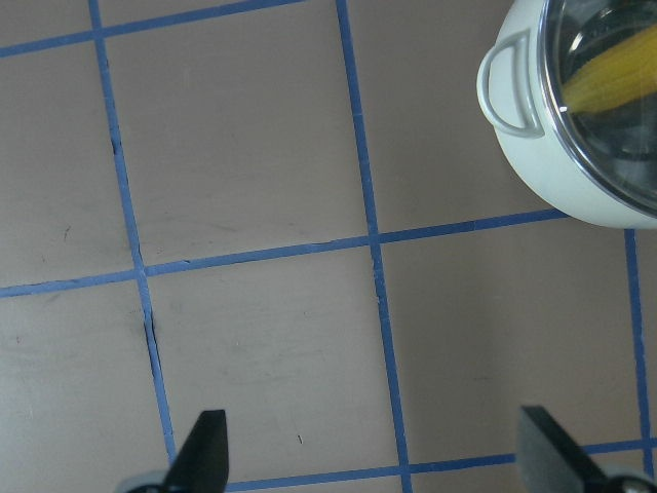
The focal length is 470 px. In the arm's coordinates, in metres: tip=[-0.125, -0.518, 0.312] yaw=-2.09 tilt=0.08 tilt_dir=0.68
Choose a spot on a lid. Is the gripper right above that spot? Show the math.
Lid: at (596, 43)
Going straight down, the gripper lands at: (367, 282)
Error right in the picture ≈ 0.185 m
Error up in the picture ≈ 0.202 m
Picture right, in the arm's axes = (cos(yaw), sin(yaw)) = (cos(-2.09), sin(-2.09)) = (-0.496, -0.868)
Picture up, in the arm's axes = (-sin(yaw), cos(yaw)) = (0.868, -0.496)
Move = error right * picture right + error up * picture up = 0.185 * (-0.496, -0.868) + 0.202 * (0.868, -0.496) = (0.084, -0.261) m
New position = tip + move = (-0.125, -0.518) + (0.084, -0.261) = (-0.041, -0.779) m
Distance to move = sqrt(0.084^2 + (-0.261)^2) = 0.274 m
Lined up (within 0.02 m)? 0.274 >= 0.02, so no
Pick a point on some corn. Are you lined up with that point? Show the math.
Corn: at (621, 76)
Going straight down, the gripper lands at: (367, 282)
Error right in the picture ≈ 0.191 m
Error up in the picture ≈ 0.168 m
Picture right, in the arm's axes = (cos(yaw), sin(yaw)) = (cos(-2.09), sin(-2.09)) = (-0.496, -0.868)
Picture up, in the arm's axes = (-sin(yaw), cos(yaw)) = (0.868, -0.496)
Move = error right * picture right + error up * picture up = 0.191 * (-0.496, -0.868) + 0.168 * (0.868, -0.496) = (0.051, -0.249) m
New position = tip + move = (-0.125, -0.518) + (0.051, -0.249) = (-0.074, -0.767) m
Distance to move = sqrt(0.051^2 + (-0.249)^2) = 0.254 m
Lined up (within 0.02 m)? 0.254 >= 0.02, so no
